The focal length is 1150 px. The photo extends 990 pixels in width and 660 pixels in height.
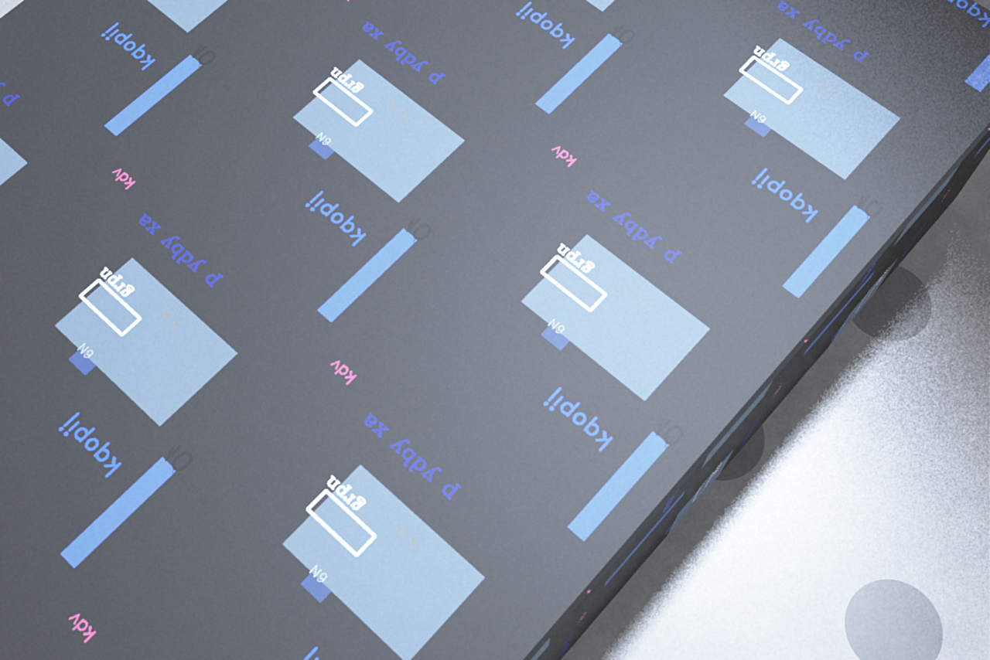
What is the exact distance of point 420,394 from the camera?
19.0 centimetres

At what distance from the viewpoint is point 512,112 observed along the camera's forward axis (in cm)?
21.2

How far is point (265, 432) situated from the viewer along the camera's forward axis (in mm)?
188

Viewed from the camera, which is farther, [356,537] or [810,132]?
[810,132]

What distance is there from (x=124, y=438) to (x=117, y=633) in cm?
3.1

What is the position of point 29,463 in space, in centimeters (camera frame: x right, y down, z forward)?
(-7.5, 2.2, 18.6)

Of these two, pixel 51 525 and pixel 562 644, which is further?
pixel 562 644

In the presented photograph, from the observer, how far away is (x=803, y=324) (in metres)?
0.194

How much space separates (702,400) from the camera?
0.189 metres

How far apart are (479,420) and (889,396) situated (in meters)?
0.106

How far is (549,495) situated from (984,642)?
10.5cm

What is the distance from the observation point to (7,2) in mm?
295

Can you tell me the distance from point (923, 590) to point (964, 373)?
49 mm

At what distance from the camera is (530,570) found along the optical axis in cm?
17.8

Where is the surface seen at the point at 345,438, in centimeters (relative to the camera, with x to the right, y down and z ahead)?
(-2.4, 1.8, 18.7)

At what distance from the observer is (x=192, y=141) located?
0.210m

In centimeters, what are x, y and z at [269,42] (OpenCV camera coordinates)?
(-4.3, -5.5, 21.9)

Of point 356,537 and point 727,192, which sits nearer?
point 356,537

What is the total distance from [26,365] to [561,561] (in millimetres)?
95

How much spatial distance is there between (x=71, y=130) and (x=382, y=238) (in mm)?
62

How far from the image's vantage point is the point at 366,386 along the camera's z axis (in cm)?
19.1
